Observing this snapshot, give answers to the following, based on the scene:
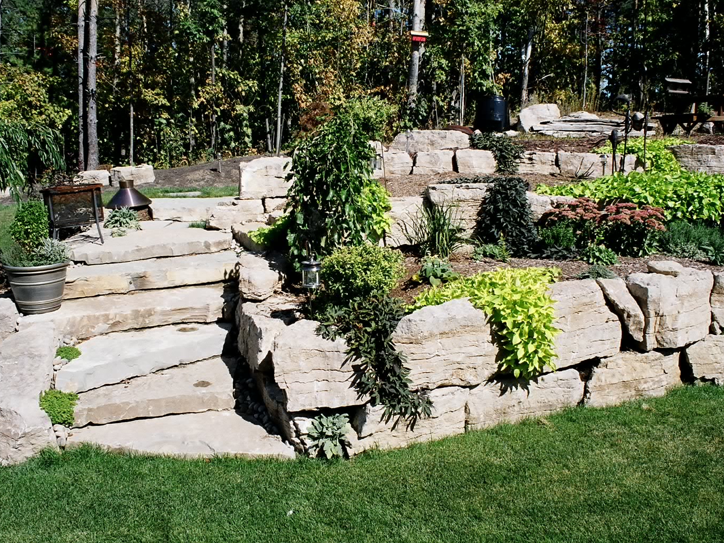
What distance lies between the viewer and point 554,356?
4715 millimetres

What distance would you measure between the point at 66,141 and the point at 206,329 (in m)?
18.7

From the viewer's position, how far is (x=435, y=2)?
1578 cm

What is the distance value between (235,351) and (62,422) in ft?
5.17

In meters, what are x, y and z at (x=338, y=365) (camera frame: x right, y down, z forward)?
(-0.17, 0.67, 4.29)

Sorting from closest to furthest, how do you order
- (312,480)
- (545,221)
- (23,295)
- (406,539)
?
1. (406,539)
2. (312,480)
3. (23,295)
4. (545,221)

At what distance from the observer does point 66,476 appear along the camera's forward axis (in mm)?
3985

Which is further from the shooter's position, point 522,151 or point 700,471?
point 522,151

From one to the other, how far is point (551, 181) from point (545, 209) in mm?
2231

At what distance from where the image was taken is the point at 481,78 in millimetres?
15238

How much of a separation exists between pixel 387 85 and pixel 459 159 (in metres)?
8.89

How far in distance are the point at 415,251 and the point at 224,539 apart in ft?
12.5

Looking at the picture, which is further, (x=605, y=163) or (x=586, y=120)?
(x=586, y=120)

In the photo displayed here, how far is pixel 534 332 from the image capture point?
4537mm

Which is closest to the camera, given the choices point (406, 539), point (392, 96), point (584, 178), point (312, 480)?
point (406, 539)

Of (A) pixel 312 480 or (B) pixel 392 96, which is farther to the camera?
(B) pixel 392 96

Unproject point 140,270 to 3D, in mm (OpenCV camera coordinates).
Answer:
(-2281, -8, 6184)

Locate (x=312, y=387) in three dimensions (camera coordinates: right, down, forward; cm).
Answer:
(-35, 82, 427)

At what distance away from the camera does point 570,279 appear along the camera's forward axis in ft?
18.3

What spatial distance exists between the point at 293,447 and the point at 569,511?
1889 millimetres

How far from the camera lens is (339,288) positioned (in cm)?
466

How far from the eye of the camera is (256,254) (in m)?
6.27

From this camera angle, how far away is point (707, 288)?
5232 millimetres
